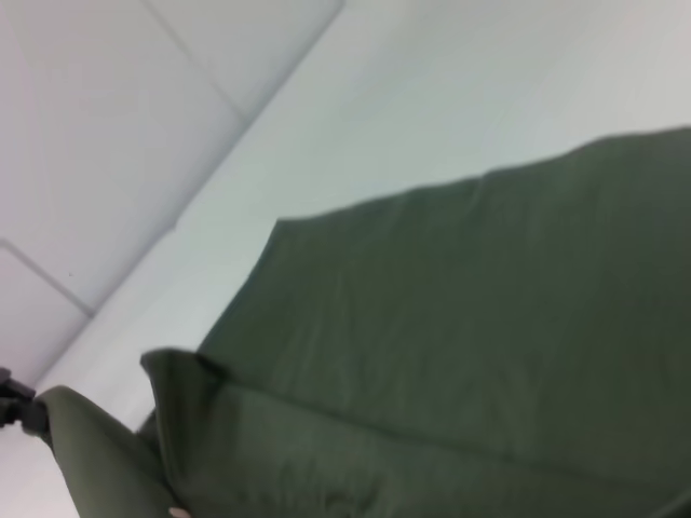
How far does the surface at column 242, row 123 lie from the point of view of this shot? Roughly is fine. 107 cm
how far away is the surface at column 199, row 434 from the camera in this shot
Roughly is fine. 50 cm
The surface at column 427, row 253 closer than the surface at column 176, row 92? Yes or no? yes
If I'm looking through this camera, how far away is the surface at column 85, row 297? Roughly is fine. 91 cm
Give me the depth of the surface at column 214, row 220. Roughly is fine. 86 cm
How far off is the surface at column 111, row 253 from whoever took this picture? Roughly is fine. 94 cm
